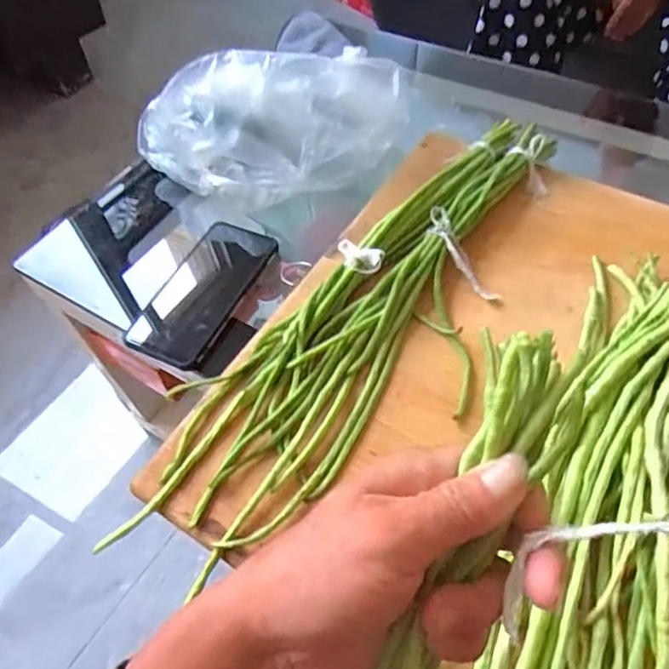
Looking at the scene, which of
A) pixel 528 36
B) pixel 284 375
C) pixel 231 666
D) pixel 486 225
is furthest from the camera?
pixel 528 36

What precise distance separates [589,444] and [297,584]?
0.268 m

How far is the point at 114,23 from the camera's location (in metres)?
1.544

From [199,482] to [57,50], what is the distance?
151.9cm

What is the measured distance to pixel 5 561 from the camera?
827mm

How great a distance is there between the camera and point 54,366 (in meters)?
1.044

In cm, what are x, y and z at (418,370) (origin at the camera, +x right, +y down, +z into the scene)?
(7.1, 3.1, 46.8)

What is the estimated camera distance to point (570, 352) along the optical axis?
0.467 meters

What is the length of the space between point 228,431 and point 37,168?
4.550 feet

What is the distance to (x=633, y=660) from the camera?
324 millimetres

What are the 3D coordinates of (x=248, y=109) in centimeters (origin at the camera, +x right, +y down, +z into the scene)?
(-8.5, -22.2, 54.7)

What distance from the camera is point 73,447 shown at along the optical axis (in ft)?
3.177

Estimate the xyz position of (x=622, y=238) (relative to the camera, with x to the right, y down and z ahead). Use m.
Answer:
(0.275, -0.091, 0.527)

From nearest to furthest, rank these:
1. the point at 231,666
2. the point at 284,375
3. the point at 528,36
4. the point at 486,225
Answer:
the point at 231,666, the point at 284,375, the point at 486,225, the point at 528,36

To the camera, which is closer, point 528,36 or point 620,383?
point 620,383

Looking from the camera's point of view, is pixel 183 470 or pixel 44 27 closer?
pixel 183 470

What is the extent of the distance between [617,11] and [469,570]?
109.6cm

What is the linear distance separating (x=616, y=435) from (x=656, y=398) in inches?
1.72

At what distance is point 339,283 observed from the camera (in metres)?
0.494

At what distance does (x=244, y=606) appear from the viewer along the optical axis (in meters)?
0.221

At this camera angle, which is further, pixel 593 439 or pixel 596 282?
pixel 596 282

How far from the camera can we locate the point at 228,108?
546 mm

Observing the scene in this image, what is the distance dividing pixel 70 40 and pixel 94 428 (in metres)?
1.129
